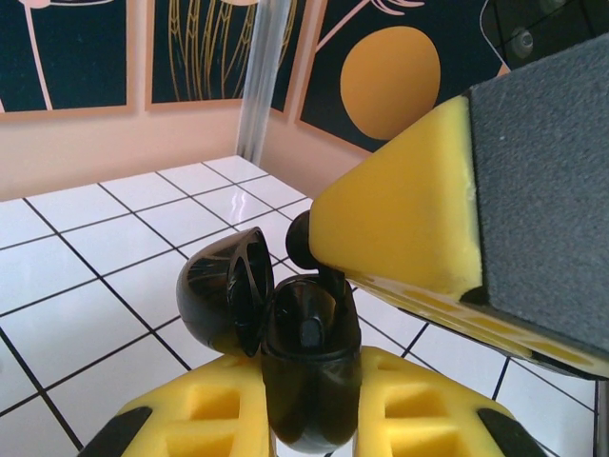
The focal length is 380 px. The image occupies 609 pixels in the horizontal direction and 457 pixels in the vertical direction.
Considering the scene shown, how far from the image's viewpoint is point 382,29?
60.2 centimetres

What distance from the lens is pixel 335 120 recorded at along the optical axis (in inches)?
27.57

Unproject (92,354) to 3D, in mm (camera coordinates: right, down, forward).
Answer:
(-191, 113, 339)

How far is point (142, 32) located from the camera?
539 millimetres

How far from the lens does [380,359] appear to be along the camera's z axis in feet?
0.259

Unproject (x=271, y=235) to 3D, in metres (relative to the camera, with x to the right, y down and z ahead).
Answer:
(-0.047, 0.008, 0.571)

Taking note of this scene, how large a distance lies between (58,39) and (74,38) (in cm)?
2.0

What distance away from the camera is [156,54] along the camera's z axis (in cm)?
57.2

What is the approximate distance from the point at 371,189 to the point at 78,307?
39.8 cm

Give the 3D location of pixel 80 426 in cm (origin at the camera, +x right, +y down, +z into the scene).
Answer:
(-17.2, 15.1, 28.8)

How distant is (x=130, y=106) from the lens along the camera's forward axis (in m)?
0.579

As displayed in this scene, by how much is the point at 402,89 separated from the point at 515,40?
1.745 ft

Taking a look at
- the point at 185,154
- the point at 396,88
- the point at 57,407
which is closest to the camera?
the point at 57,407

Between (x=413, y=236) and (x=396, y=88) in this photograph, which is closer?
(x=413, y=236)

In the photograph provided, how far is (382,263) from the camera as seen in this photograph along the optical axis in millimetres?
68

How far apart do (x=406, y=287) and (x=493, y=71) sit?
575mm

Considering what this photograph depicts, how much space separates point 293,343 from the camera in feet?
0.228

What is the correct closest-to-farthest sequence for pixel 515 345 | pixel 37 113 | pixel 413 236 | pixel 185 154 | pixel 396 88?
1. pixel 413 236
2. pixel 515 345
3. pixel 37 113
4. pixel 396 88
5. pixel 185 154

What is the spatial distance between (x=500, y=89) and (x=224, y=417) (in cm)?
7.4

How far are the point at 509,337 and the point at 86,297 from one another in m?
0.417

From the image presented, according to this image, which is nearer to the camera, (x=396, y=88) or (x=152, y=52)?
(x=152, y=52)

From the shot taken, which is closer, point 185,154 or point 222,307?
point 222,307

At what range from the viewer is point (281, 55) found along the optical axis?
722mm
